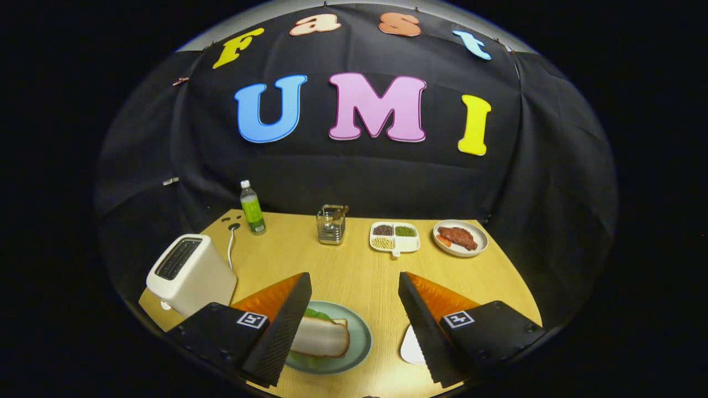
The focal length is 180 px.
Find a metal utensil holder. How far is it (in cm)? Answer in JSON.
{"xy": [331, 225], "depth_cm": 52.7}
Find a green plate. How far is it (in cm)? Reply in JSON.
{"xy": [359, 337], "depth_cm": 25.3}
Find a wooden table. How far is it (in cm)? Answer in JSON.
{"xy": [354, 271], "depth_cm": 44.5}
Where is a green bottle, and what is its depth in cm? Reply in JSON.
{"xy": [252, 209], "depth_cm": 53.1}
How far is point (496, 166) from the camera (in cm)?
63.9
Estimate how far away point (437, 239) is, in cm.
51.5
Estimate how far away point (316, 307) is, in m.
0.313
